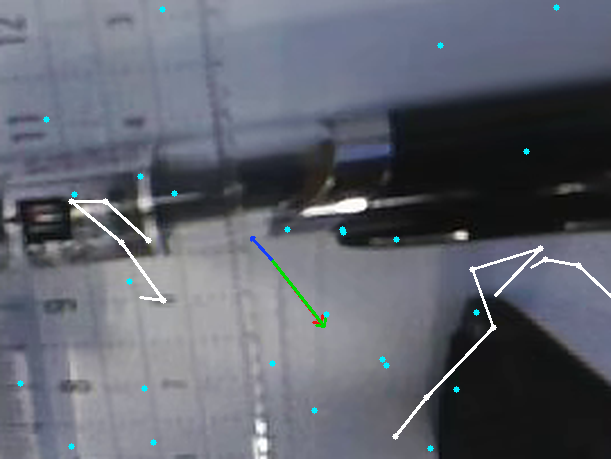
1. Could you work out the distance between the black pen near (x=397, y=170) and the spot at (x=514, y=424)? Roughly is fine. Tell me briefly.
It's about 25 mm.
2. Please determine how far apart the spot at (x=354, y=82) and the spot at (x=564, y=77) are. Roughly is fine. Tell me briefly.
Close to 20 mm.
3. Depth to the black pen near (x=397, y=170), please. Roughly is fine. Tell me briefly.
108 mm from the camera.
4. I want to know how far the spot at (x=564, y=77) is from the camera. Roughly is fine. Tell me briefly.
I'd estimate 112 mm.
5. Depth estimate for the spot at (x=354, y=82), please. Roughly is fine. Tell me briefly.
That's 112 mm.
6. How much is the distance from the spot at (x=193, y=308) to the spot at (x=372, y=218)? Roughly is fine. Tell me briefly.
About 21 mm apart.
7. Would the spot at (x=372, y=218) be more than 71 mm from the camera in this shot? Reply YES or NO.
YES
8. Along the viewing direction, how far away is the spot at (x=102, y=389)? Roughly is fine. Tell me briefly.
Roughly 120 mm.
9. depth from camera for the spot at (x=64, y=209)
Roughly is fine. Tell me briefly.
About 109 mm from the camera.
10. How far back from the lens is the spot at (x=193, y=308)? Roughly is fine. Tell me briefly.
It's about 117 mm away.
